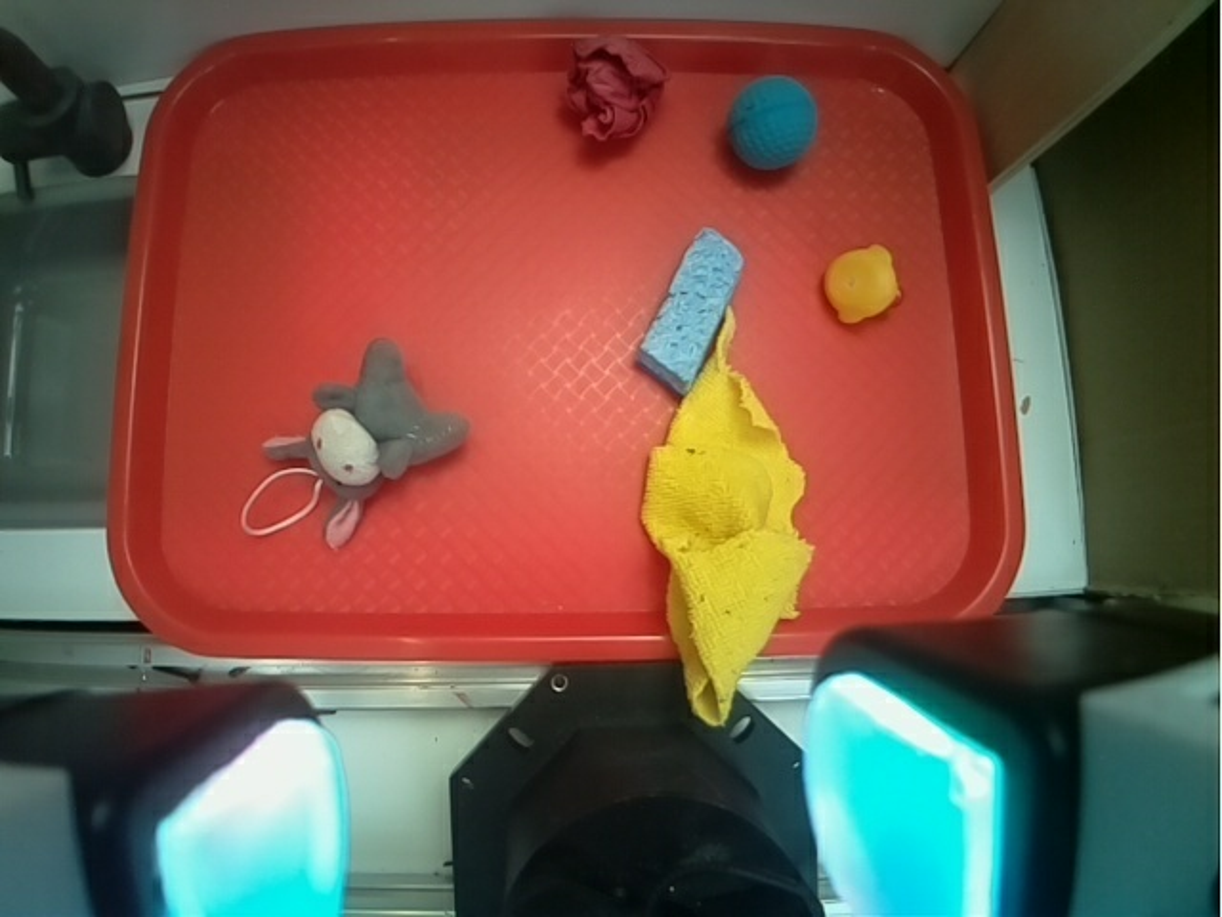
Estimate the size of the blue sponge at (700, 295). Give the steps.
True size ≈ 6.8 cm
Edge pixels: (659, 379), (729, 239)
Apparent size = √((729 − 659)² + (379 − 239)²) = 157 px
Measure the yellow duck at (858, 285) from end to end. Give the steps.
True size ≈ 3.2 cm
Edge pixels: (825, 296), (895, 273)
Apparent size = √((895 − 825)² + (296 − 273)²) = 74 px
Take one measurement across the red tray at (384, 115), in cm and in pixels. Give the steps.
True size ≈ 40.2 cm
Edge pixels: (123, 342), (1003, 342)
Apparent size = 1003 − 123 = 880 px
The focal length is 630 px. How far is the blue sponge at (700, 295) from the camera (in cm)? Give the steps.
Depth = focal length × true size / apparent size = 630 × 6.8 / 157 = 27.3 cm
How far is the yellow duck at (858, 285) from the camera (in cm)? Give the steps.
Depth = focal length × true size / apparent size = 630 × 3.2 / 74 = 27.2 cm
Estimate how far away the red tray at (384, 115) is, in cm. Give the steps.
Depth = focal length × true size / apparent size = 630 × 40.2 / 880 = 28.8 cm
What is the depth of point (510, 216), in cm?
29.6
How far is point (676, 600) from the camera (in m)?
0.251
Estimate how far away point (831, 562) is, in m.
0.287
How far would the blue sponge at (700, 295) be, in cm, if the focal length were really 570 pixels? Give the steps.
Depth = focal length × true size / apparent size = 570 × 6.8 / 157 = 24.7 cm
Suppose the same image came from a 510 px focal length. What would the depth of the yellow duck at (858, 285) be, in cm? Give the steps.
Depth = focal length × true size / apparent size = 510 × 3.2 / 74 = 22.1 cm
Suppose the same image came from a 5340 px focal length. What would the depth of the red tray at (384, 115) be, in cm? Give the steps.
Depth = focal length × true size / apparent size = 5340 × 40.2 / 880 = 243.9 cm
